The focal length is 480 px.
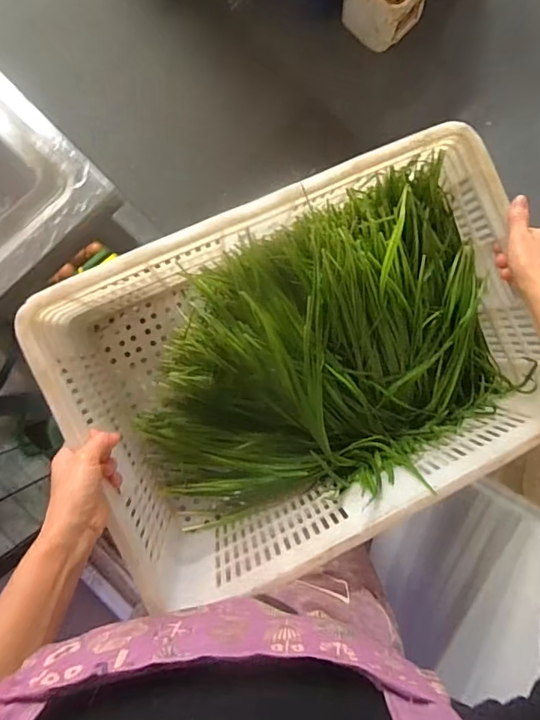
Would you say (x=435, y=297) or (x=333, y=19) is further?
(x=333, y=19)

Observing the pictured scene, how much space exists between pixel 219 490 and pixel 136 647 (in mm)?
462

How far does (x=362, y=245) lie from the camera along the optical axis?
61.1 centimetres

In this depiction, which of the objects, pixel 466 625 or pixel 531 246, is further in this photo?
pixel 466 625

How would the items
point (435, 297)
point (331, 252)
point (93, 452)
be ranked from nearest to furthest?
point (93, 452)
point (331, 252)
point (435, 297)

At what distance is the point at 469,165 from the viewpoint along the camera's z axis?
0.608 m

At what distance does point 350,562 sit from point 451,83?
140.8 centimetres

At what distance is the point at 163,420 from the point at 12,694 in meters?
0.492

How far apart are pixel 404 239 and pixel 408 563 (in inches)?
29.51

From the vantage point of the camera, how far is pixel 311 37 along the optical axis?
1434 millimetres

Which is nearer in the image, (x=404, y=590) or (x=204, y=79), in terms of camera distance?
(x=404, y=590)

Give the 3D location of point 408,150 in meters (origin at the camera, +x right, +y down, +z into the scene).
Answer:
(0.179, -0.270, 0.599)

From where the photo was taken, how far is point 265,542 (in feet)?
2.173

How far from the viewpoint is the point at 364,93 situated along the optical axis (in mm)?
1505

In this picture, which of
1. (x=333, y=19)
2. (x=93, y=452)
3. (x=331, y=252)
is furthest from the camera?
(x=333, y=19)

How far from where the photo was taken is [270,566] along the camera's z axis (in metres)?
0.604

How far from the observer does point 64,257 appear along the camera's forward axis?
65.1 cm

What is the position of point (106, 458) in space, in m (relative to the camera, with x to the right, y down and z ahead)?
(-0.181, 0.108, 0.559)

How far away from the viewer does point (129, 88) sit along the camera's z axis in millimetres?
1574

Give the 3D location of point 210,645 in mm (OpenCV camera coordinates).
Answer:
(-35, 169, 304)

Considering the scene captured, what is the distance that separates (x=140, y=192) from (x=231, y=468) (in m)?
1.201

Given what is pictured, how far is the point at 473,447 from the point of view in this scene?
65.2 centimetres
